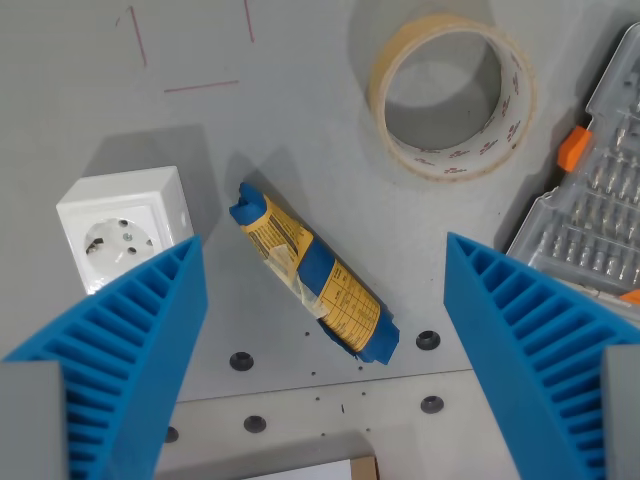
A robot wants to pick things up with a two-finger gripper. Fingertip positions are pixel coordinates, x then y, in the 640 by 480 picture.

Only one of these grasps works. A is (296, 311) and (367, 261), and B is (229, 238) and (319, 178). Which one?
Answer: A

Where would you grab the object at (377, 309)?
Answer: [[280, 301], [368, 249]]

